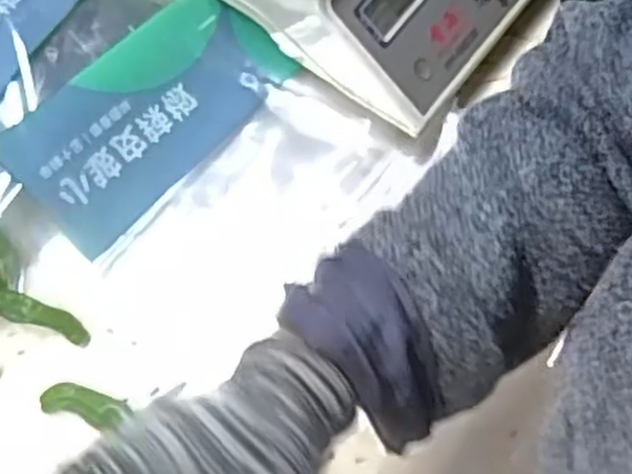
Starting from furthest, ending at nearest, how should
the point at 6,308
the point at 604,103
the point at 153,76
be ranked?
the point at 153,76 > the point at 6,308 > the point at 604,103

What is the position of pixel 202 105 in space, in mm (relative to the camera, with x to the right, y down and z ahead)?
(-82, -96, 584)

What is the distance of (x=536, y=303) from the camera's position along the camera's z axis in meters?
0.346

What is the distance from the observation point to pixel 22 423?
0.508 meters

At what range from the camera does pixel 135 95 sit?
554mm

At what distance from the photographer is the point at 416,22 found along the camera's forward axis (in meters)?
0.559

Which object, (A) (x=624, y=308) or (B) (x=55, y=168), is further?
(B) (x=55, y=168)

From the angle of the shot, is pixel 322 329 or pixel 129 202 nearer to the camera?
pixel 322 329

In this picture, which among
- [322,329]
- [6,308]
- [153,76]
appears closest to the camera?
[322,329]

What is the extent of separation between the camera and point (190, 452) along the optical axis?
260 millimetres

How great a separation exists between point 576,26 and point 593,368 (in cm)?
14.0

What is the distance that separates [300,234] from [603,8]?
28.0cm

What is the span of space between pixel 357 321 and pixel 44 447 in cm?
29.9

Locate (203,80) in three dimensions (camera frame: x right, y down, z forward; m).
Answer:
(-0.082, -0.115, 0.588)

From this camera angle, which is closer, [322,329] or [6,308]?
[322,329]

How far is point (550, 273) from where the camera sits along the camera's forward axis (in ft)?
1.105

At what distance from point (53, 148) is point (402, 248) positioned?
29.5 centimetres

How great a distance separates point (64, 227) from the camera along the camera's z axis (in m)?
0.526

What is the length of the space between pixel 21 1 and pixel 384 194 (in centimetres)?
28.5

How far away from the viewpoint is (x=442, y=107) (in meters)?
0.575

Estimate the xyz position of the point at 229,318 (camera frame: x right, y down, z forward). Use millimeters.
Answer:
(-60, 56, 560)

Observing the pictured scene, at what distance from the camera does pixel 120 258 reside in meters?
0.544
